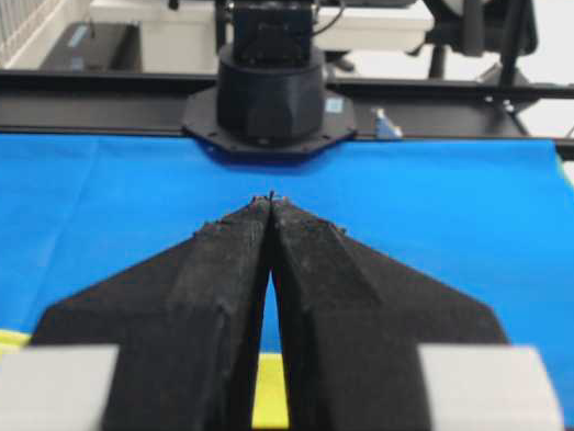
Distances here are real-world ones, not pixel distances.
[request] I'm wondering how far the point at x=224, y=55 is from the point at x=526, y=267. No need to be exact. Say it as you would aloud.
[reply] thirty-seven centimetres
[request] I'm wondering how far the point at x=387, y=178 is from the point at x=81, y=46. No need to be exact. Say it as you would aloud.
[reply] seventy-four centimetres
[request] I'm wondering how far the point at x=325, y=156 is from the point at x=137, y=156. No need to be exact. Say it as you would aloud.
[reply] twenty-one centimetres
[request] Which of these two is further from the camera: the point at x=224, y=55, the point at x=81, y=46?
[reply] the point at x=81, y=46
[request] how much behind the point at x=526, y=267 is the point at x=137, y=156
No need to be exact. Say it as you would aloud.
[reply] fourteen centimetres
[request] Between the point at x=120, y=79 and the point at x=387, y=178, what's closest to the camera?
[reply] the point at x=387, y=178
